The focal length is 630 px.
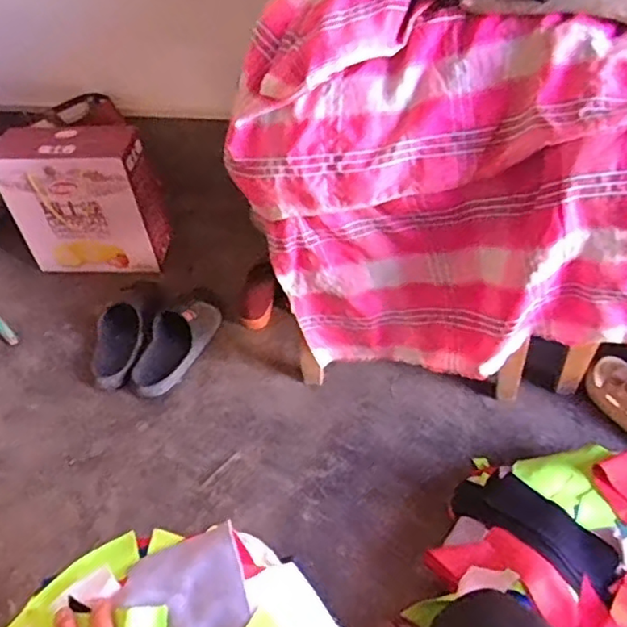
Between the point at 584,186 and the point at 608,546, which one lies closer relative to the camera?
the point at 584,186

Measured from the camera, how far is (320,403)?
1.16 m

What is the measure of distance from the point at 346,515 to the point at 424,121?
2.006 feet

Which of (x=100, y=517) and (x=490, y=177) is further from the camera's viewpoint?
(x=100, y=517)

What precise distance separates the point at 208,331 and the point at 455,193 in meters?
0.62

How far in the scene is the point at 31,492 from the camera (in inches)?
43.10

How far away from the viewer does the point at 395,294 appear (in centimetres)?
94.8

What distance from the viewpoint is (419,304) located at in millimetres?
942

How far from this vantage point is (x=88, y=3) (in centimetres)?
136.1

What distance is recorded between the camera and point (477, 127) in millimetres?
763

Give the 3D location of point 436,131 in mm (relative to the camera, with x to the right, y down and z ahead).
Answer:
(153, -226, 771)

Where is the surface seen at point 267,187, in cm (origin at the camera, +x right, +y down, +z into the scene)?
(-6.3, -17.4, 86.0)

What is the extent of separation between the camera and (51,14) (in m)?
1.38

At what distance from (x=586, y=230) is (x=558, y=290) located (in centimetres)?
11.0

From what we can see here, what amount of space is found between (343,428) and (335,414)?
35mm

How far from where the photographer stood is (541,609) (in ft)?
2.57

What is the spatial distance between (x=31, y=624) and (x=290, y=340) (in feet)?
2.56

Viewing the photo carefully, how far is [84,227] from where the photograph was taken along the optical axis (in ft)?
4.36

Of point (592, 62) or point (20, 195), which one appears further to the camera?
point (20, 195)

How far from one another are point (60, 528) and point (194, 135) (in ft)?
2.70

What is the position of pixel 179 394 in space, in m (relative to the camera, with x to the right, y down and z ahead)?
(-0.251, 0.150, 1.184)

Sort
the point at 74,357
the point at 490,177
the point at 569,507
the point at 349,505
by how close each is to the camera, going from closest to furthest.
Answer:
1. the point at 490,177
2. the point at 569,507
3. the point at 349,505
4. the point at 74,357

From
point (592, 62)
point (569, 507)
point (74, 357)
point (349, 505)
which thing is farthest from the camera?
point (74, 357)
